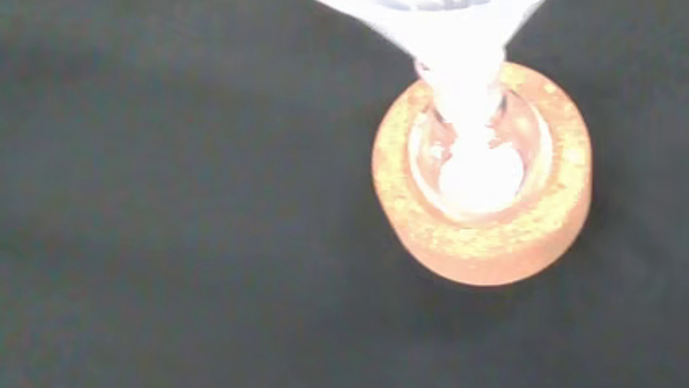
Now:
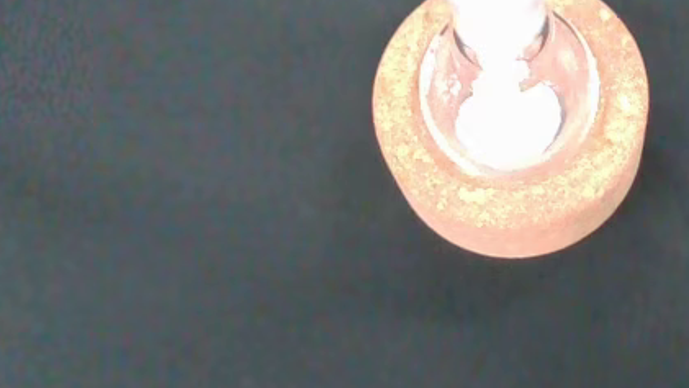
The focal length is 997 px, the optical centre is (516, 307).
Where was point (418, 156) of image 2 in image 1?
[412, 207]
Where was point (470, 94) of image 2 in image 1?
[450, 156]
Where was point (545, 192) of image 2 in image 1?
[515, 228]
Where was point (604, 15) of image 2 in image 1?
[549, 89]
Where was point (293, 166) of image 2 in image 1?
[309, 226]
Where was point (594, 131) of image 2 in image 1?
[550, 178]
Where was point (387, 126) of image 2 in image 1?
[385, 186]
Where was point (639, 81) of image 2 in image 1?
[581, 137]
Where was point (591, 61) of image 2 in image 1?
[542, 124]
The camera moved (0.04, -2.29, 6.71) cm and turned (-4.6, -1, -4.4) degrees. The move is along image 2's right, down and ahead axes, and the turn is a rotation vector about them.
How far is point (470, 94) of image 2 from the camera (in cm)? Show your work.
In image 1: (450, 156)
Lens distortion: small
Without the rotation = (450, 156) rotated by (4.6, 1, 4.4) degrees = (482, 69)
Parallax in y = 69 - 94 = -25 px
Pixels from centre = 69 - 307 = -238 px
Depth = (focal length * move down - pixels from centre * move ahead) / parallax = (997 * (-2.29) - (-238) * 6.71) / (-25) = (-2283.13 - (-1596.98)) / (-25) = -686.15 / (-25) = 27.4 cm
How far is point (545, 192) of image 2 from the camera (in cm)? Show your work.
In image 1: (515, 228)
Lens distortion: small
Without the rotation = (515, 228) rotated by (4.6, 1, 4.4) degrees = (542, 148)
Parallax in y = 148 - 192 = -44 px
Pixels from centre = 148 - 307 = -159 px
Depth = (focal length * move down - pixels from centre * move ahead) / parallax = (997 * (-2.29) - (-159) * 6.71) / (-44) = (-2283.13 - (-1066.89)) / (-44) = -1216.24 / (-44) = 27.6 cm
